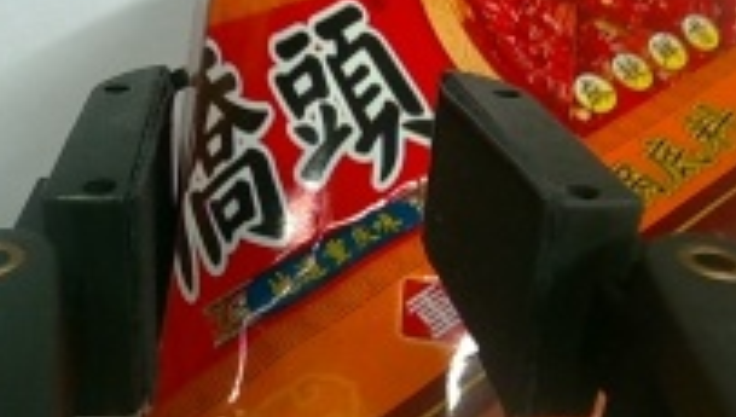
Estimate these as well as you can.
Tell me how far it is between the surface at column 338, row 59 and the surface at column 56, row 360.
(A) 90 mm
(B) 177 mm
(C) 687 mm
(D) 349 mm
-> (A) 90 mm
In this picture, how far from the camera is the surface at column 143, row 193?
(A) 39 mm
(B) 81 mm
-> (B) 81 mm
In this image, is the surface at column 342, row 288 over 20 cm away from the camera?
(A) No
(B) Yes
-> (A) No
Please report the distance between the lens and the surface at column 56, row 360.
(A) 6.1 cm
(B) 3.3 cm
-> (A) 6.1 cm
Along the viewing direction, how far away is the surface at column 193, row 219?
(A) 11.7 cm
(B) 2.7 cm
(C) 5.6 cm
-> (A) 11.7 cm
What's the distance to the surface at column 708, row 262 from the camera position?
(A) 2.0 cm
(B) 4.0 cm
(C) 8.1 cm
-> (C) 8.1 cm
